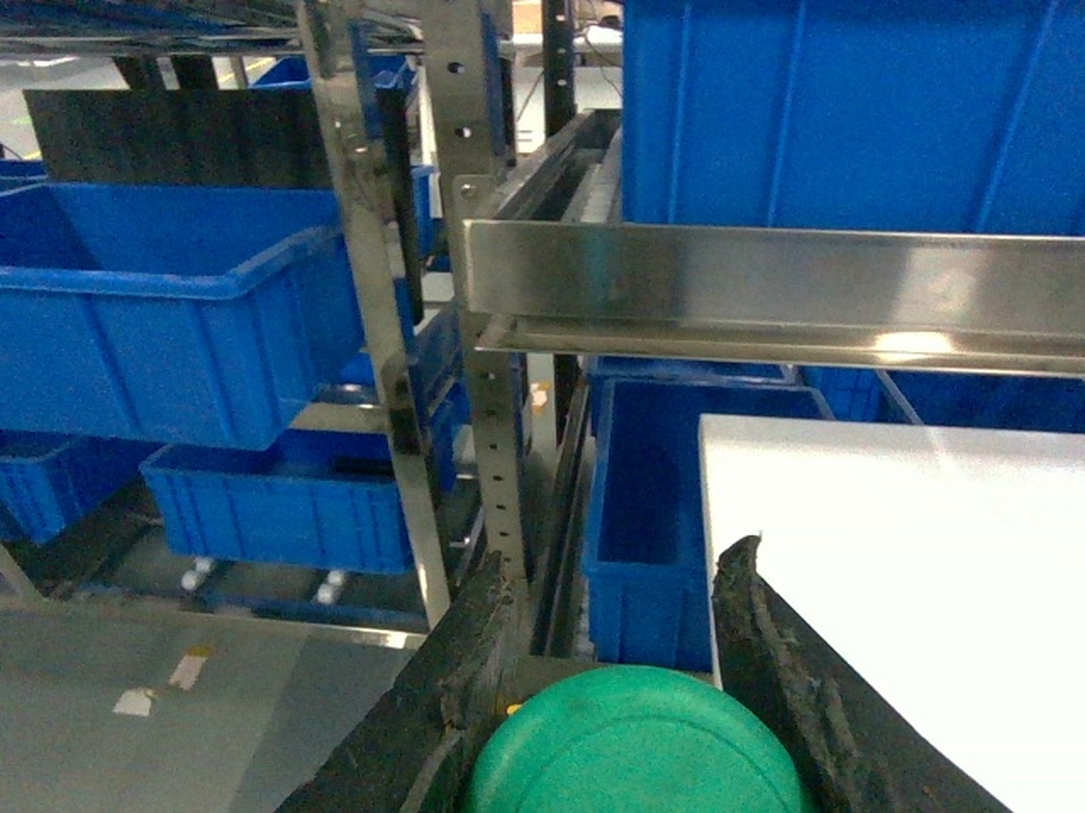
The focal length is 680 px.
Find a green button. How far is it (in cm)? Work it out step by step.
Position in the image: (638, 747)
Endpoints: (490, 739), (777, 739)
Apparent span = 777 - 490 = 287 px
Actual span ≈ 3.1 cm
Depth = focal length × actual span / apparent span = 680 × 3.1 / 287 = 7.3 cm
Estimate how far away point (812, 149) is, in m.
0.44
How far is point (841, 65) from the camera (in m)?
0.41
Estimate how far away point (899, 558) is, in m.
0.46
